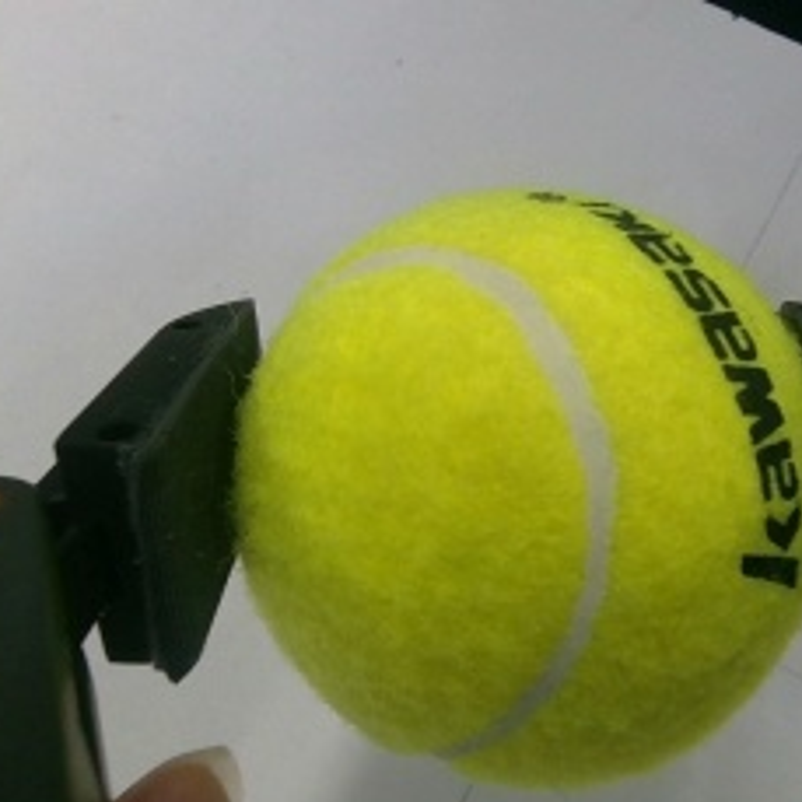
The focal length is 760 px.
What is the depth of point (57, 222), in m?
0.241
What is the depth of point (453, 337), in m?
0.077
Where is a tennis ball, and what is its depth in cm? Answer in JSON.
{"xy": [541, 499], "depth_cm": 7.3}
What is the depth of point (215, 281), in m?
0.238
